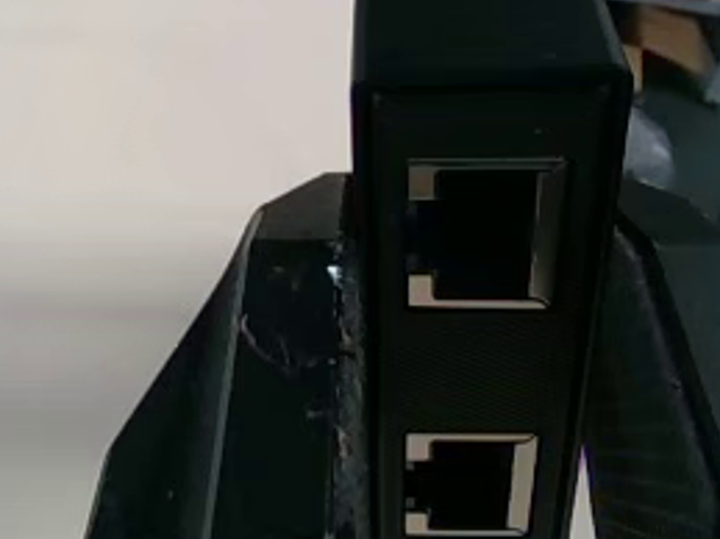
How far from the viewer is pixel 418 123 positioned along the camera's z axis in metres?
0.075

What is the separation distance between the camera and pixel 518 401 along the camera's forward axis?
9.0cm

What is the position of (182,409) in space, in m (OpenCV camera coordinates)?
(-0.011, 0.008, 0.068)

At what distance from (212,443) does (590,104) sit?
0.033 m

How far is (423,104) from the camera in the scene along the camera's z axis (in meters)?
0.074

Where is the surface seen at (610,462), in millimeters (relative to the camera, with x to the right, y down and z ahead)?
(18, 14, 82)

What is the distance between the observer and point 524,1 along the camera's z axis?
7.9cm

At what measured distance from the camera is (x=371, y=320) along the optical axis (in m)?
0.085

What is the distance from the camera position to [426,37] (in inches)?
3.01

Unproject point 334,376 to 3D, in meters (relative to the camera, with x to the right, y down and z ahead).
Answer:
(-0.002, 0.006, 0.067)

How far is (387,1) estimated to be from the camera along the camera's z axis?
0.264 ft

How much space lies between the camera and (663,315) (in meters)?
0.072

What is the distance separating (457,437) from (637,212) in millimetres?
25

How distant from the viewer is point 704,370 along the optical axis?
68 millimetres
